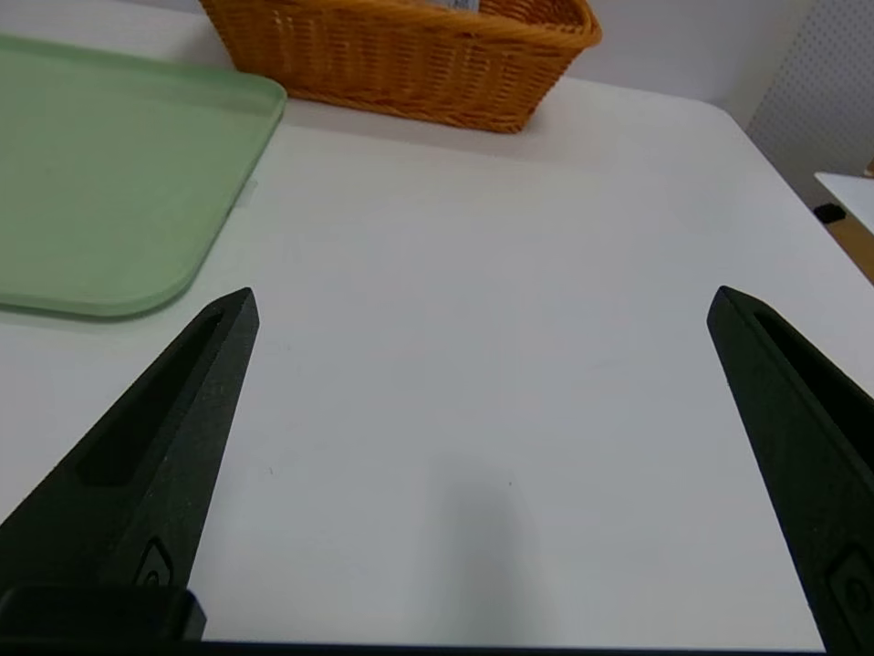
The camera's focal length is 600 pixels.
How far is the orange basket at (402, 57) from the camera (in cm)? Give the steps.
Physical size ≈ 24.4 cm
Edges: (235, 66), (567, 66)
Apparent size = 567 − 235 = 332 px
Depth = focal length × physical size / apparent size = 600 × 24.4 / 332 = 44.1 cm
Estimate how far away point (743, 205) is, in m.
0.448
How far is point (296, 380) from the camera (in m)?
0.248
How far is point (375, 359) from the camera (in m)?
0.264
